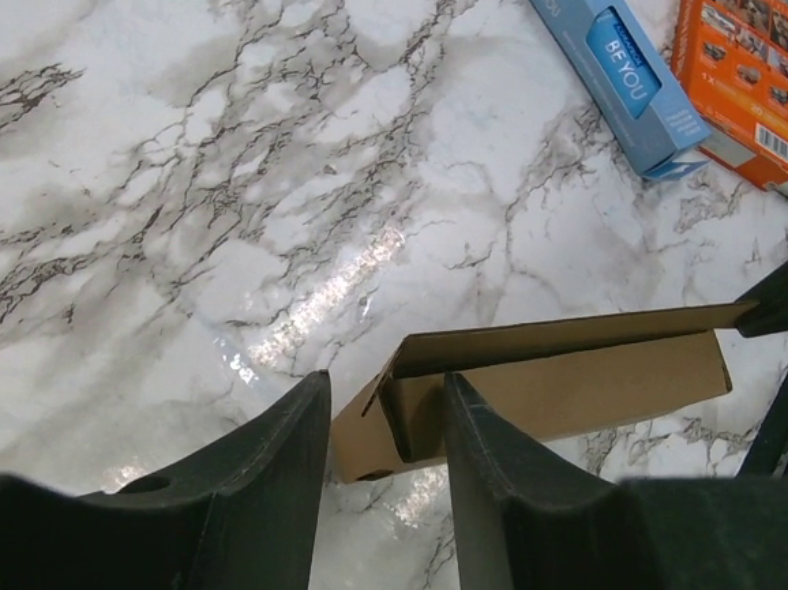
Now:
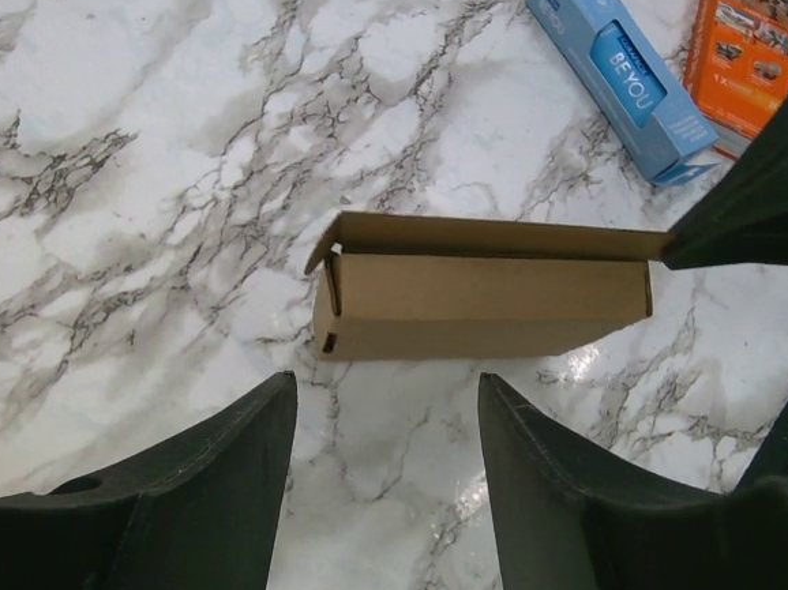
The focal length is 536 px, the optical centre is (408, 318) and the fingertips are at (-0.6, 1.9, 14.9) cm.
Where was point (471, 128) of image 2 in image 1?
[464, 105]
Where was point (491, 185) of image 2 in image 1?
[486, 166]
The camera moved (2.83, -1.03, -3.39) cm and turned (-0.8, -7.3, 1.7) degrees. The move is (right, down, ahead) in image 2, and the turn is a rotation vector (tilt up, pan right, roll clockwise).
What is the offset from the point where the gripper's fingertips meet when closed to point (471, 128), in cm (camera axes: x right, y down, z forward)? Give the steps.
Match in image 1: (464, 105)
Lens distortion: small
Corrected for the turn = (464, 105) rotated by (0.8, 7.3, -1.7) degrees = (528, 89)
Disparity in x = 528 - 471 = 57 px
Pixels from centre = 528 - 408 = 120 px
Depth = (focal length * move right - pixels from centre * move ahead) / disparity = (536 * 2.83 - 120 * (-3.39)) / 57 = (1516.88 - (-406.8)) / 57 = 1923.68 / 57 = 33.7 cm
Right of the camera = (x - centre x) * depth / focal length = (471 - 408) * 33.7 / 536 = 4.0 cm
Down from the camera = (y - centre y) * depth / focal length = (128 - 318) * 33.7 / 536 = -11.9 cm
Offset = (right, down, depth) - fingertips = (4.0, -11.9, 33.7) - (-0.6, 1.9, 14.9) = (4.6, -13.8, 18.8) cm
Between the fingers? no
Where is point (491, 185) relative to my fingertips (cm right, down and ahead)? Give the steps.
Match in image 1: (486, 166)
Lens distortion: small
Corrected for the turn = (486, 166) rotated by (0.8, 7.3, -1.7) degrees = (553, 150)
Disparity in x = 553 - 491 = 62 px
Pixels from centre = 553 - 408 = 145 px
Depth = (focal length * move right - pixels from centre * move ahead) / disparity = (536 * 2.83 - 145 * (-3.39)) / 62 = (1516.88 - (-491.55)) / 62 = 2008.43 / 62 = 32.4 cm
Right of the camera = (x - centre x) * depth / focal length = (491 - 408) * 32.4 / 536 = 5.0 cm
Down from the camera = (y - centre y) * depth / focal length = (185 - 318) * 32.4 / 536 = -8.0 cm
Offset = (right, down, depth) - fingertips = (5.0, -8.0, 32.4) - (-0.6, 1.9, 14.9) = (5.6, -9.9, 17.5) cm
Between the fingers? no
